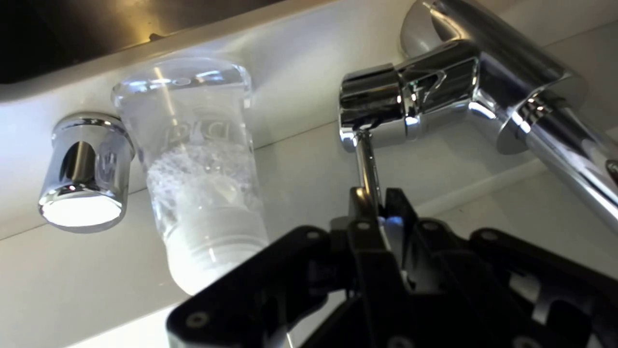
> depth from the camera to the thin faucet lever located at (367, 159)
19.2 cm.
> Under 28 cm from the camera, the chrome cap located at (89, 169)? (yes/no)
Yes.
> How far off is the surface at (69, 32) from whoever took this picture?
27.5 cm.
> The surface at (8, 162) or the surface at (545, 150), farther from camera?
The surface at (8, 162).
